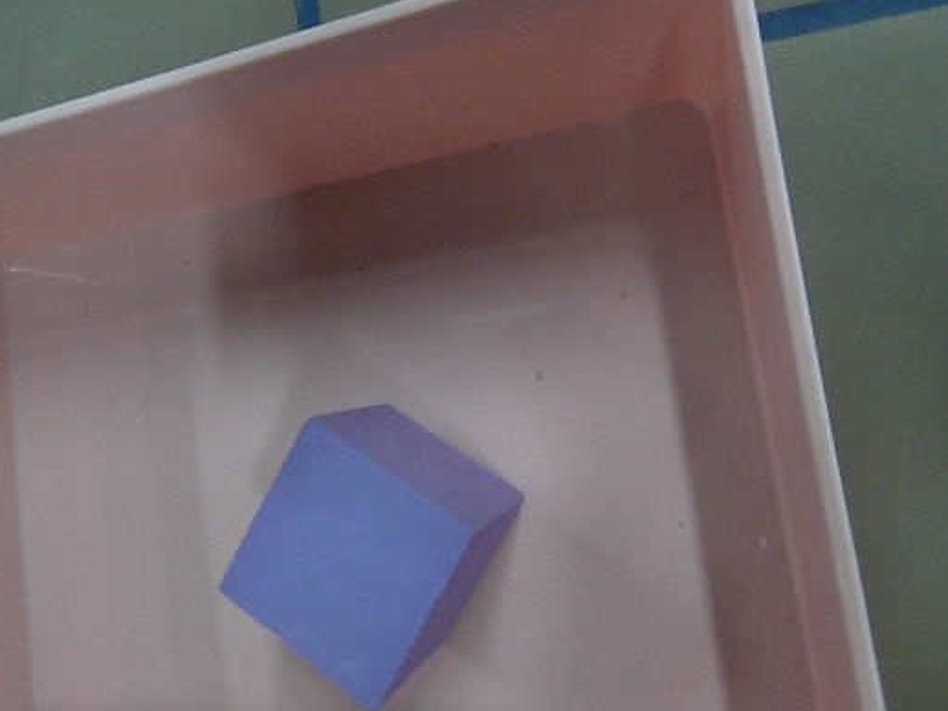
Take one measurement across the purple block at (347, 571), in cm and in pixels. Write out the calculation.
True size ≈ 8.1 cm
Opposite edges: (295, 651), (436, 438)
Size in pixels = √((436 - 295)² + (651 - 438)²) = 255 px
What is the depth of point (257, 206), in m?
0.337
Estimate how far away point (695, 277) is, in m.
0.280
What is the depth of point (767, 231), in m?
0.189
